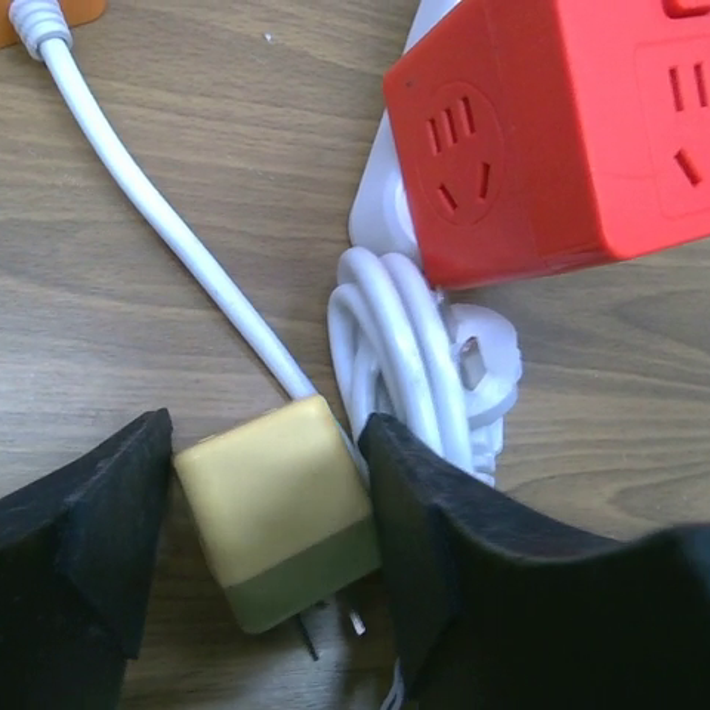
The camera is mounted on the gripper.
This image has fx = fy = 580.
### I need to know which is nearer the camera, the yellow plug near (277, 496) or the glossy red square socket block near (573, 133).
I'd say the glossy red square socket block.

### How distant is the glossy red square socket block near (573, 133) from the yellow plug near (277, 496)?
It's about 9.1 cm.

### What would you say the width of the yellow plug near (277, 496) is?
I'd estimate 3.8 cm.

